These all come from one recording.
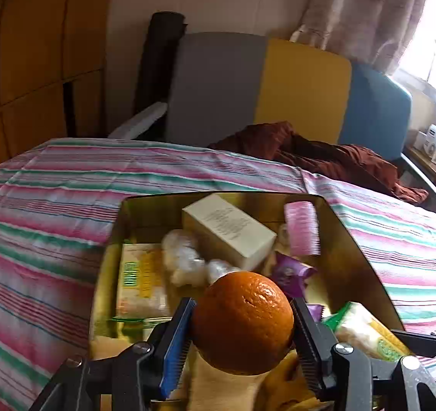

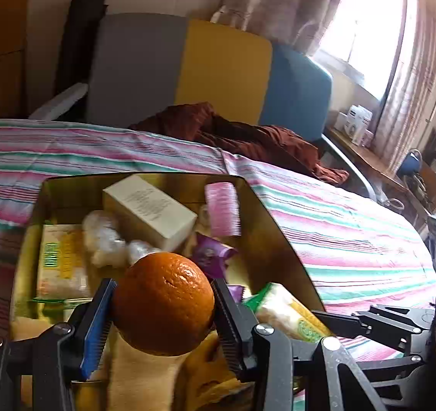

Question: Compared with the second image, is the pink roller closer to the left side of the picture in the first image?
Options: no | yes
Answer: no

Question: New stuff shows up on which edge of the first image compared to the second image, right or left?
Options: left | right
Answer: left

